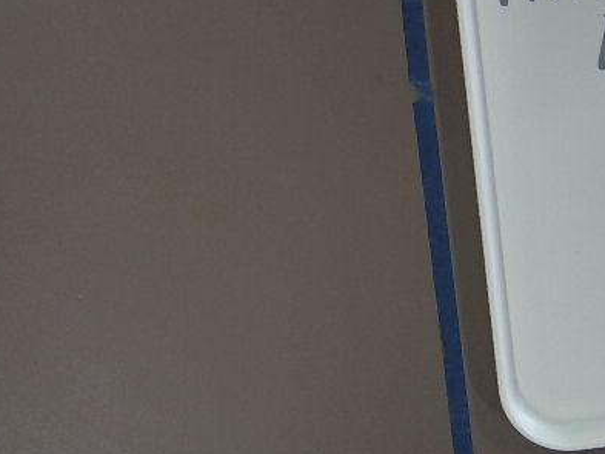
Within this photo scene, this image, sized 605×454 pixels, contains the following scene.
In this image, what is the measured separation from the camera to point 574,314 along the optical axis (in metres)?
0.356

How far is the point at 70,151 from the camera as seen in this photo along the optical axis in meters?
0.356

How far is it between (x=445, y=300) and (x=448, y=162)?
6.9 cm

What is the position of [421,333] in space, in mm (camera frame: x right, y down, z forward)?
(60, 54, 361)

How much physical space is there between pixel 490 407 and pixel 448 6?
0.199 m

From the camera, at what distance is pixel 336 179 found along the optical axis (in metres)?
0.353

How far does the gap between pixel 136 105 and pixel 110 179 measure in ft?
0.128

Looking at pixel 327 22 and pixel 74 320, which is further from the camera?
pixel 74 320

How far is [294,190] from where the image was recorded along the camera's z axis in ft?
1.164

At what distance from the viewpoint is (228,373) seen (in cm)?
36.7

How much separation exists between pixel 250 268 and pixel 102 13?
5.66 inches

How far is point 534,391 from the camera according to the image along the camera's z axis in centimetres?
36.1

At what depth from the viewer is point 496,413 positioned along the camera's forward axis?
36.4 cm

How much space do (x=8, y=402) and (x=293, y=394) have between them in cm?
14.9

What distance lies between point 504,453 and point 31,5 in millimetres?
325

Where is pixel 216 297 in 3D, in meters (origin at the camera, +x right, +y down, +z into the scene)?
(-0.044, 0.036, 0.363)

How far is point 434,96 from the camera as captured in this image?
346 mm

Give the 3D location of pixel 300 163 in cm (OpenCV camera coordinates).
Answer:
(-0.1, -3.1, 35.3)

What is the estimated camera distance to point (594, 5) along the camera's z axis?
338 mm
